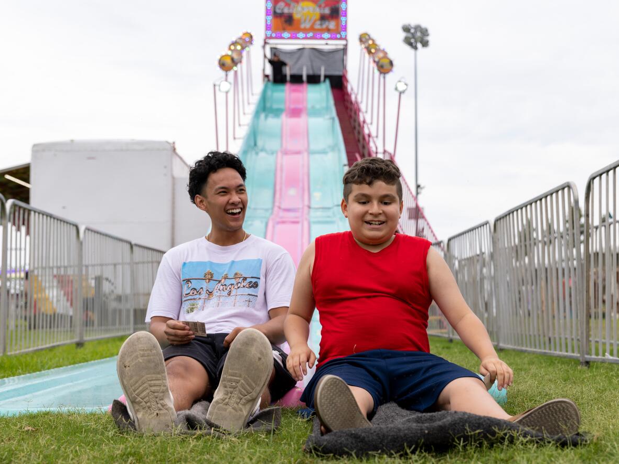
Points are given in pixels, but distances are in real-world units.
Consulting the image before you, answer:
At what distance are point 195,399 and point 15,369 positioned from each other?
2742 mm

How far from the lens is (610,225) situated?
4307 mm

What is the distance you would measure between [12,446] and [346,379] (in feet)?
3.92

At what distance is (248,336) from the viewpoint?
2.38 metres

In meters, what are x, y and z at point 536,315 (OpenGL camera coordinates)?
(1.93, -0.71, -5.36)

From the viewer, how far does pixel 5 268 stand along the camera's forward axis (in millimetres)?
5455

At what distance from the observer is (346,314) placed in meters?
2.67

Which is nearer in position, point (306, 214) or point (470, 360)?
point (470, 360)

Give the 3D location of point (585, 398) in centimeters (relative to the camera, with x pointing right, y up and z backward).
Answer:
(129, -78, -294)

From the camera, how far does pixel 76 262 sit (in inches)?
279

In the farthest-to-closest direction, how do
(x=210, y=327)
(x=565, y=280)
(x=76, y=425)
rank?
(x=565, y=280)
(x=210, y=327)
(x=76, y=425)

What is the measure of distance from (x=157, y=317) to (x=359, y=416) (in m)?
1.43

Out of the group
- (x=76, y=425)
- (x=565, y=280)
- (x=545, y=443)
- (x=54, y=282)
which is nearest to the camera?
(x=545, y=443)

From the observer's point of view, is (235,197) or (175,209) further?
(175,209)

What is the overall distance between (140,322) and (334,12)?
17205 mm

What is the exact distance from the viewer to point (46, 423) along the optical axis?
103 inches

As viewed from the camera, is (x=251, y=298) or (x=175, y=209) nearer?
(x=251, y=298)

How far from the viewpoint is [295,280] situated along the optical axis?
292 centimetres

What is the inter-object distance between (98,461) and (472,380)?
1312mm

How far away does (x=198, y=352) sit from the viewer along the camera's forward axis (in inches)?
112

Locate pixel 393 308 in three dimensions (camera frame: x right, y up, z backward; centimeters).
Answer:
(35, -32, -266)

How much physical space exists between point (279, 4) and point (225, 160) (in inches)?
831

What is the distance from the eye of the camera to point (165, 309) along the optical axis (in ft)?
10.5
